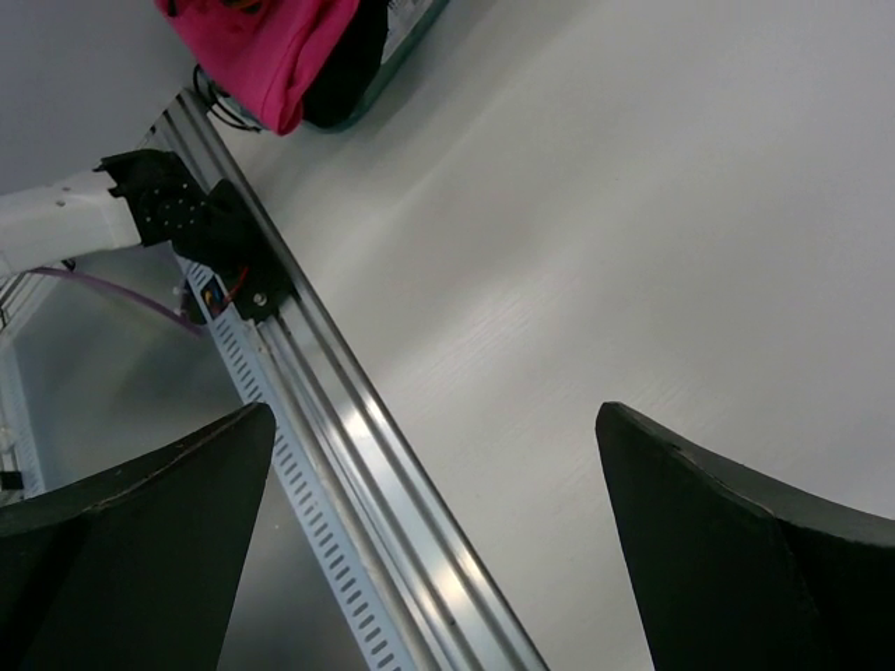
Compared with the fingertips, the black garment at (330, 98) sits off to the side by 9cm left.
